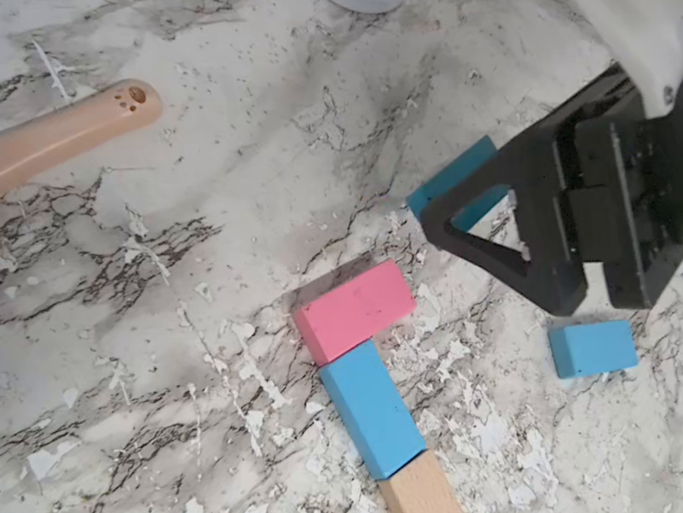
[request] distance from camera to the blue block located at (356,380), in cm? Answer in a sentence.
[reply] In this image, the depth of the blue block located at (356,380) is roughly 27.8 cm.
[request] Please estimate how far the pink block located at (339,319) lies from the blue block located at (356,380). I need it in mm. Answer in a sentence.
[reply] The 3D distance between the pink block located at (339,319) and the blue block located at (356,380) comes to 29 mm.
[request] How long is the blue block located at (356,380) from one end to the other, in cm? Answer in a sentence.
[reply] At its longest, the blue block located at (356,380) measures roughly 5.8 cm.
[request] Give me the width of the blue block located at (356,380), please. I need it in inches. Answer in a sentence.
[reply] The true width of the blue block located at (356,380) is 1.2 in.
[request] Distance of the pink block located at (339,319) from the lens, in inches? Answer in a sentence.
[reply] The camera sees the pink block located at (339,319) at a depth of 11.2 in.
